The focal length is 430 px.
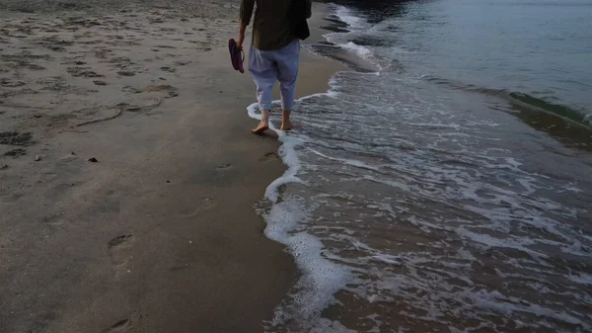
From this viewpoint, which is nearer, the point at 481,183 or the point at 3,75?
the point at 481,183

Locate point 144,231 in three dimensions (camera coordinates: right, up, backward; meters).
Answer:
(-0.90, -0.39, -2.59)

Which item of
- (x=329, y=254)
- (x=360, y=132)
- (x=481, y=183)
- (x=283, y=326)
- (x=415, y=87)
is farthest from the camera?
(x=415, y=87)

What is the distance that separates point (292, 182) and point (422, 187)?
1.06m

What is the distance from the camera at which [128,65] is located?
6203mm

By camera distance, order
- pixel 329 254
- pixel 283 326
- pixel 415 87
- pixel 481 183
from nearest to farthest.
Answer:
pixel 283 326
pixel 329 254
pixel 481 183
pixel 415 87

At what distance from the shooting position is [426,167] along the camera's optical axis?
3.91 m

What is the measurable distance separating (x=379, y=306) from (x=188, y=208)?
1.41 m

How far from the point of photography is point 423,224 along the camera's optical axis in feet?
9.72

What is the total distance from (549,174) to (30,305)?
407 cm

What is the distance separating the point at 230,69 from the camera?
6891mm

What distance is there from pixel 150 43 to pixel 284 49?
4.38m

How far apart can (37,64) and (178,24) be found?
595 centimetres

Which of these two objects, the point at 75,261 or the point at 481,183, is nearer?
the point at 75,261

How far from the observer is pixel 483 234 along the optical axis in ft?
9.50

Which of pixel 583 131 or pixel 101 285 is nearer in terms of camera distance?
pixel 101 285

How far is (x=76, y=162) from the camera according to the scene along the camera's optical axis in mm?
3289

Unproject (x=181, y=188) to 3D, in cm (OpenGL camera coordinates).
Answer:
(-83, -16, -315)

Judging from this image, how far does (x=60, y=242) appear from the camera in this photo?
2391 mm

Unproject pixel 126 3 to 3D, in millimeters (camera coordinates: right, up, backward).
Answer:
(-5419, 5214, -13930)

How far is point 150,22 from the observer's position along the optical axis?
10.8 m

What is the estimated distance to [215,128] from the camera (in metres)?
4.36

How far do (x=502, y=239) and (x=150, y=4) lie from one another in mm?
14498
